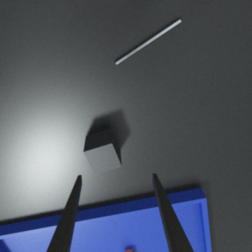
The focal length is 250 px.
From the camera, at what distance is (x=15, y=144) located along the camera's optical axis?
26.5 centimetres

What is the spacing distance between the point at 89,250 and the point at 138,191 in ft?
0.41

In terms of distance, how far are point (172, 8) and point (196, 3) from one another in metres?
0.02

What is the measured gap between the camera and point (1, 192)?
0.971ft

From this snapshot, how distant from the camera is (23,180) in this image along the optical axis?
0.949 feet

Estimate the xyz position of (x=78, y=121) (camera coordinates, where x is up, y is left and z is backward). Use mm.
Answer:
(5, 49, -256)

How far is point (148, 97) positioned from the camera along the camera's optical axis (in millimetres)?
248

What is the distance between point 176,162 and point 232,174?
0.227ft

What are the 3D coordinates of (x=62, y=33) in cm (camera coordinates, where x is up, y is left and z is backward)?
(8.0, 5.5, -21.4)

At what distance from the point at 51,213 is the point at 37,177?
0.201 feet

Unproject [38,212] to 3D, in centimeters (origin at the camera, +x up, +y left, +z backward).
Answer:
(-11.1, 11.3, -31.5)

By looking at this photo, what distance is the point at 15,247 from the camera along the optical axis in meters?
0.34

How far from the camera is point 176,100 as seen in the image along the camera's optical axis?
9.91 inches

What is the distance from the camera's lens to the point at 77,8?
20.6 centimetres

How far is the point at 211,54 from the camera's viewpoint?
232 millimetres

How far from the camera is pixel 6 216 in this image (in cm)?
31.6
